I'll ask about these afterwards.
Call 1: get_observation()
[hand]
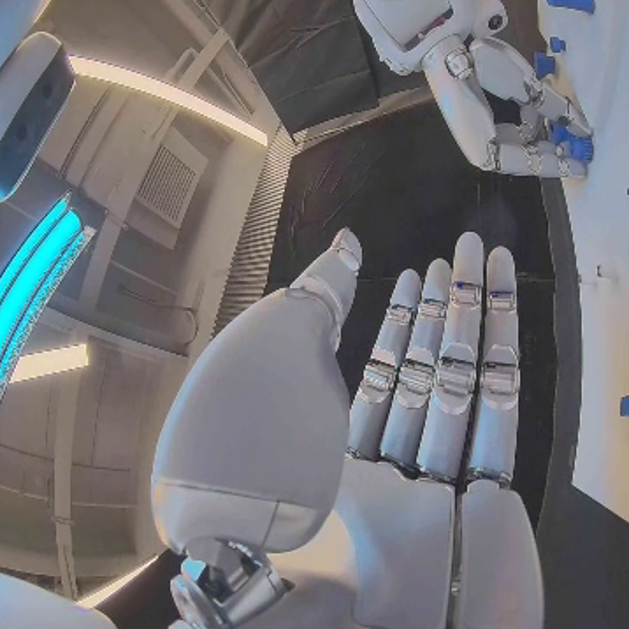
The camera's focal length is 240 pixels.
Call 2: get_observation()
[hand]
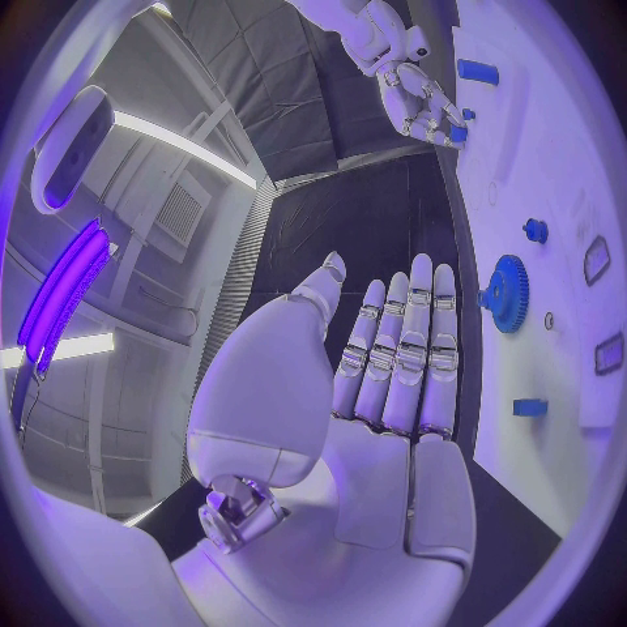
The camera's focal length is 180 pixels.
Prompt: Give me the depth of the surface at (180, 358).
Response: roughly 5.0 ft

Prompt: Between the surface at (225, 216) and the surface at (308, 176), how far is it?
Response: roughly 3.6 ft

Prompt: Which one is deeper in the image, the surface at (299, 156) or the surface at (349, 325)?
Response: the surface at (299, 156)

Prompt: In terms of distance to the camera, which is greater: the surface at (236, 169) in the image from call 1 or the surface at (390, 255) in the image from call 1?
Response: the surface at (236, 169) in the image from call 1

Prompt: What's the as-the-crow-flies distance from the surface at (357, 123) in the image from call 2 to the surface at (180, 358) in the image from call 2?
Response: roughly 7.5 ft

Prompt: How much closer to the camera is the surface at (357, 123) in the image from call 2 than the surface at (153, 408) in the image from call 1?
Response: 2.5 ft

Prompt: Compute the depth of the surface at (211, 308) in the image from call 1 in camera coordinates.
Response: roughly 5.3 ft

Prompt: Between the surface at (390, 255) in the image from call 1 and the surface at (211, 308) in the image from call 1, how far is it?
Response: roughly 4.2 ft

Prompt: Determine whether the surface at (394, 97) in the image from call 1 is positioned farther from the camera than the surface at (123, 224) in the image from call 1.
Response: no

